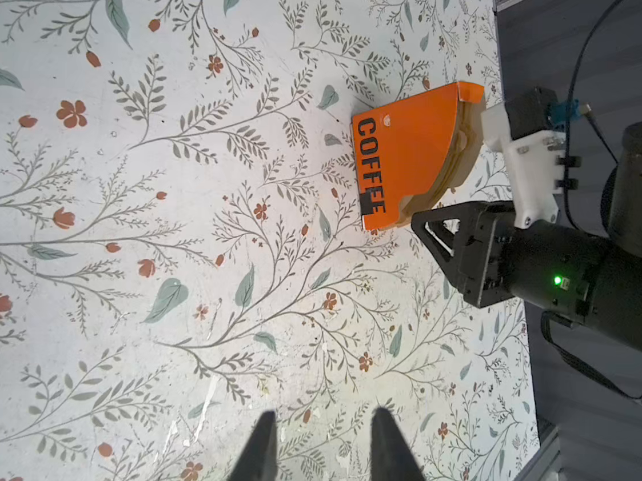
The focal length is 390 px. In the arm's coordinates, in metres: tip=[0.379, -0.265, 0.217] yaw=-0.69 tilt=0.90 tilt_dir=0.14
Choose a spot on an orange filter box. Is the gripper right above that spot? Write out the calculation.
Orange filter box: pixel (420, 136)
Going straight down, the gripper lands at: (115, 338)
Gap right in the picture: about 0.210 m
Gap up in the picture: about 0.148 m
Picture right, in the arm's axes = (cos(yaw), sin(yaw)) = (cos(-0.69), sin(-0.69)) = (0.771, -0.637)
Picture up, in the arm's axes = (-sin(yaw), cos(yaw)) = (0.637, 0.771)
Move = gap right * picture right + gap up * picture up = 0.210 * (0.771, -0.637) + 0.148 * (0.637, 0.771) = (0.256, -0.020) m
Target = tip + move = (0.379, -0.265) + (0.256, -0.020) = (0.635, -0.285) m
Length of the move = sqrt(0.256^2 + (-0.020)^2) = 0.257 m
Lined up (within 0.02 m)? 0.257 >= 0.02, so no
